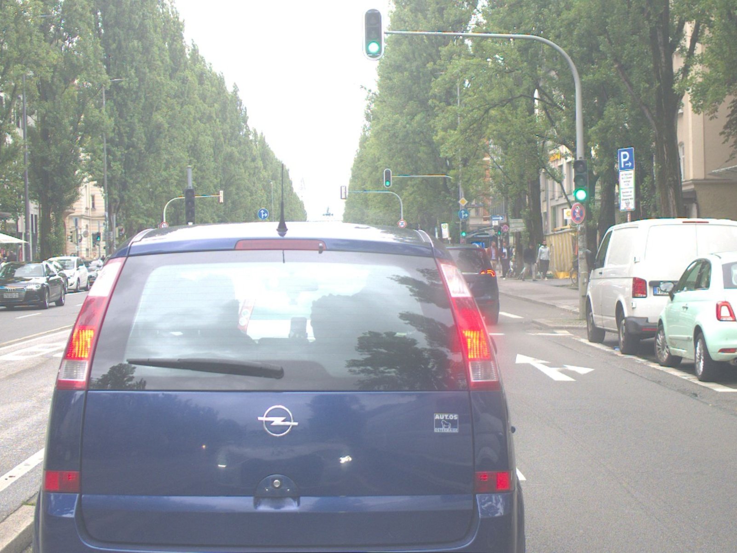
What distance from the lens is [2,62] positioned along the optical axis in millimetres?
68340

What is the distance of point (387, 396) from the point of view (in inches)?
200

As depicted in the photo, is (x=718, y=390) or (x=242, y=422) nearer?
(x=242, y=422)

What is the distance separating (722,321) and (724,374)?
601 millimetres

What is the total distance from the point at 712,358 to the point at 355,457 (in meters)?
14.1

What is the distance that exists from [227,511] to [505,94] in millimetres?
69253

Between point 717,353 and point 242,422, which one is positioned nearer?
point 242,422

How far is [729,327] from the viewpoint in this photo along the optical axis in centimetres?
1783

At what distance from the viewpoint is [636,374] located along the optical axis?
19500 millimetres

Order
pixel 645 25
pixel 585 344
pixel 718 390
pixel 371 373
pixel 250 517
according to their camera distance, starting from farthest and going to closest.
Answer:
pixel 645 25 > pixel 585 344 > pixel 718 390 > pixel 371 373 > pixel 250 517

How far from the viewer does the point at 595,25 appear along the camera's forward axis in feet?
149

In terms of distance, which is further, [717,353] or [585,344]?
[585,344]

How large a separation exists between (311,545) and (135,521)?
55 centimetres

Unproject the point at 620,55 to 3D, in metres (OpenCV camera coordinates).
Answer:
(7.83, -6.82, 49.17)

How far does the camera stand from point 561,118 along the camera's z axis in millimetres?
61581

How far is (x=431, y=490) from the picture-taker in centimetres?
497

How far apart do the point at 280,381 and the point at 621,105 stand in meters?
45.7

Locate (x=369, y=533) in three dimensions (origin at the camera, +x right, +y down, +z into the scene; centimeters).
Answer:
(0, 79, 491)

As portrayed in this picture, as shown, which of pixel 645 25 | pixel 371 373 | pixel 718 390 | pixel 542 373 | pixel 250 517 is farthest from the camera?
pixel 645 25

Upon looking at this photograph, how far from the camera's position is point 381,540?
4909 millimetres

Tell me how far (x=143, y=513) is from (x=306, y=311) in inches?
97.9

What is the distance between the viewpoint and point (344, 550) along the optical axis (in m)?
4.93

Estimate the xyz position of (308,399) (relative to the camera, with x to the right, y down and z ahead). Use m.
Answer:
(-0.19, 0.39, 5.00)
